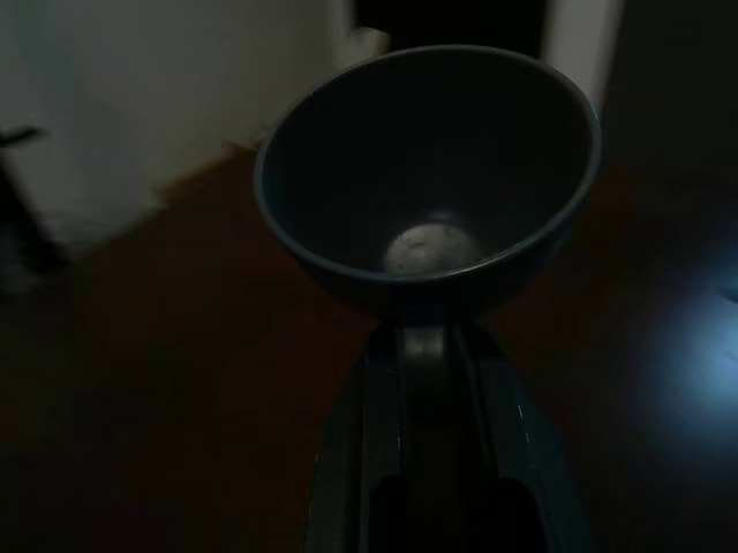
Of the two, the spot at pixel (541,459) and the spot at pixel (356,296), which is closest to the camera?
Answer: The spot at pixel (541,459)
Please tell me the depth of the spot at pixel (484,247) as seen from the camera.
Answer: Around 0.155 metres
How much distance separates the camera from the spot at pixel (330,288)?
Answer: Around 0.107 metres
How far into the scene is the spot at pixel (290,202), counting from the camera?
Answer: Around 0.137 metres
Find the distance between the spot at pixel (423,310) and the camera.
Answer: Around 0.098 metres
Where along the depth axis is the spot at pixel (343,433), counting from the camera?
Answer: Around 0.076 metres
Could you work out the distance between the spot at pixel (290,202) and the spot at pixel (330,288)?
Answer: Around 0.041 metres
